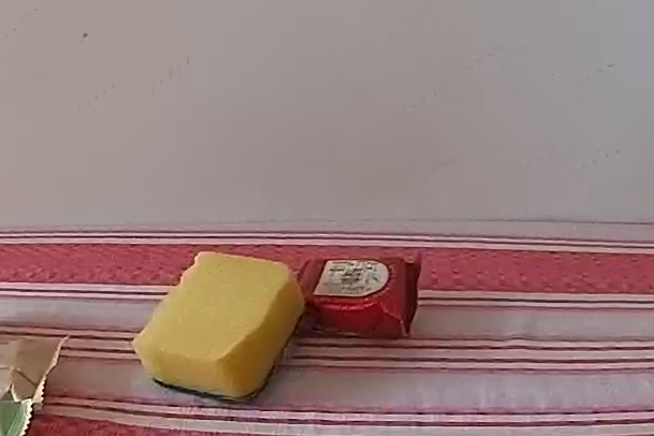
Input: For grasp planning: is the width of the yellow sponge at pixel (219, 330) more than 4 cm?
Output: Yes
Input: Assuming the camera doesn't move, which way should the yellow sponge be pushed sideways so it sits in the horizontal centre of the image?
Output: Right
